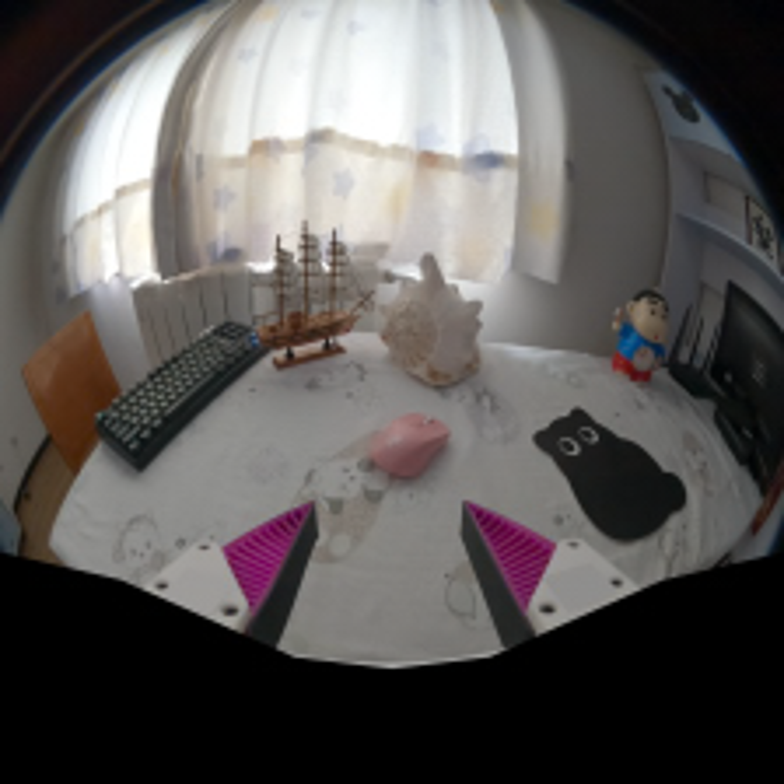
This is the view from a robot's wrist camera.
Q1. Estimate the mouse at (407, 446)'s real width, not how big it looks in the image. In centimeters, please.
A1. approximately 7.7 cm

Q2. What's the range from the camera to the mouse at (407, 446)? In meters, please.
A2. approximately 0.328 m

